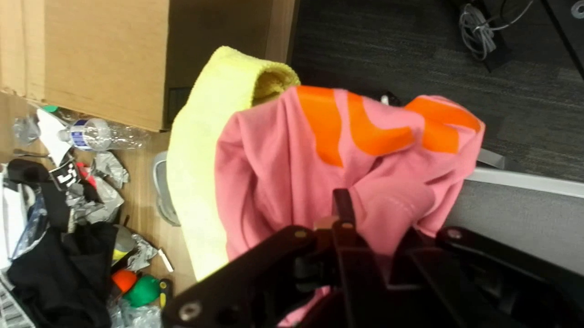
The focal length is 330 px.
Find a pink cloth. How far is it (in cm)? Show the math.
Position in the image: (319, 141)
Endpoints: (215, 174), (474, 166)
Apparent span = √((474 − 215)² + (174 − 166)²) = 259 px
Real span ≈ 12.6 cm
Distance from the camera = focal length × real span ÷ apparent span = 330 × 12.6 ÷ 259 = 16.1 cm
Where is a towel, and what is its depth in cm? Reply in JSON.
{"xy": [242, 81], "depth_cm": 21.3}
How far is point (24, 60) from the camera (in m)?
0.376
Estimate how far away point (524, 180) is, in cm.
19.2
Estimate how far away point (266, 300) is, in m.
0.101
